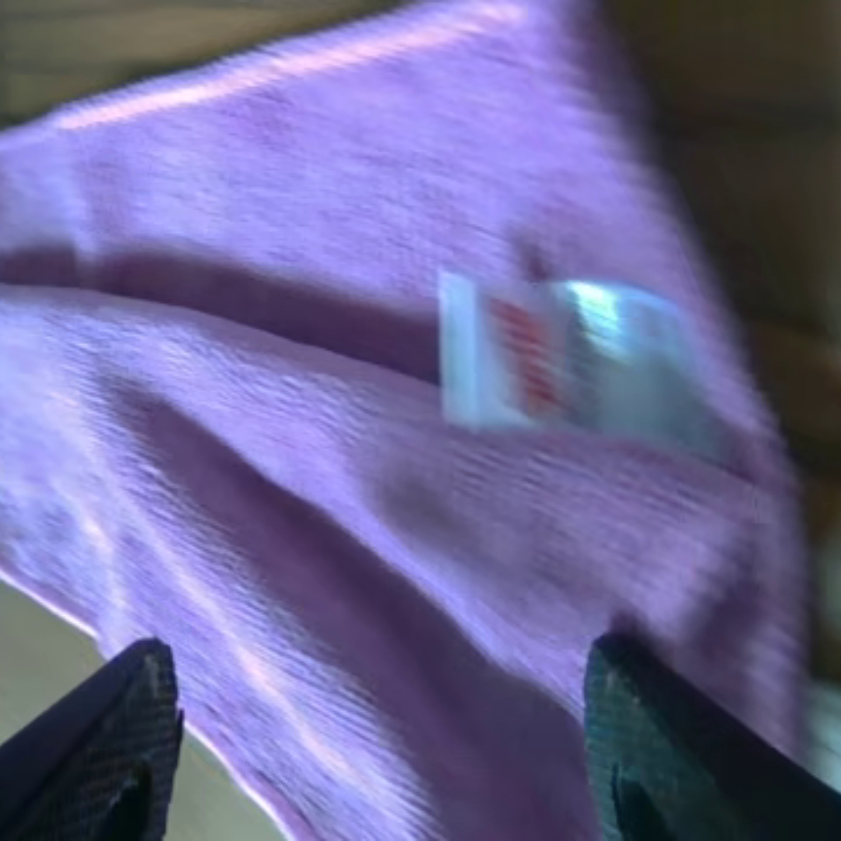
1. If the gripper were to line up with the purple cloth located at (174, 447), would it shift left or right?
left
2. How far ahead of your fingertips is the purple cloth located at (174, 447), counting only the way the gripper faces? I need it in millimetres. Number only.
63
